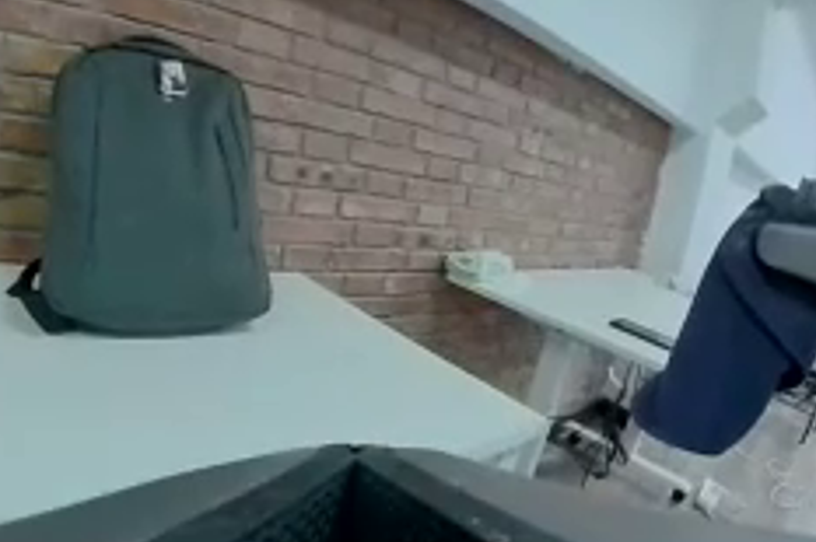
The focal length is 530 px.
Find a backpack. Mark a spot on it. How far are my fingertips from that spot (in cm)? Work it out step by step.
Where the fingertips would meet: pixel (376, 438), depth ≈ 11.0 cm
Backpack: pixel (152, 197), depth ≈ 61.6 cm
Ahead = object depth − fingertip depth = 61.6 − 11.0 = 50.6 cm
Right of the fingertips ≈ -23.4 cm
Down from the fingertips ≈ -5.1 cm
Straight-line distance = √(ahead² + right² + down²) = √(50.6² + (-23.4)² + (-5.1)²) = 56.0 cm
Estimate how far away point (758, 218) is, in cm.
26.5
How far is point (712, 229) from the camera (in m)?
2.208
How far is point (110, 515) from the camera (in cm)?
7.5
